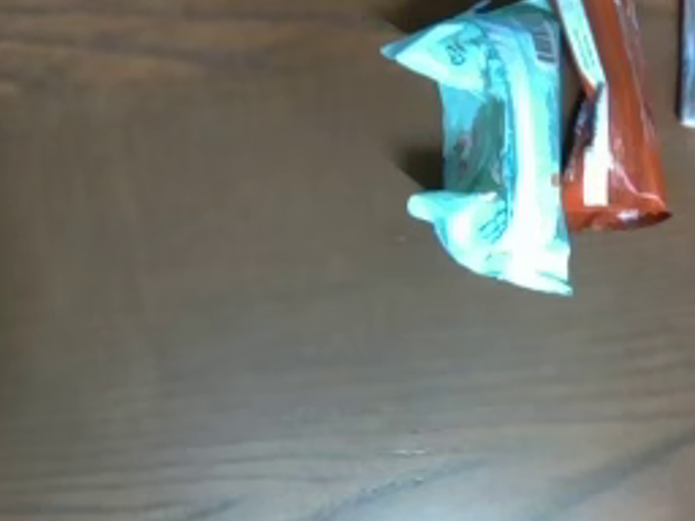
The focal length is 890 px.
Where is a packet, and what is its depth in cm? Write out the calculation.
Pixel: (487, 58)
Edges: (469, 13), (484, 276)
Size in pixels = sqrt((484 - 469)^2 + (276 - 13)^2) = 263 px
Real size: about 10.3 cm
Distance from the camera = focal length * real size / size in pixels = 890 * 10.3 / 263 = 34.9 cm
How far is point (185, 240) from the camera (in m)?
0.371
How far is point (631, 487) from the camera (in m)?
0.389
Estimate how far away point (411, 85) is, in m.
0.379
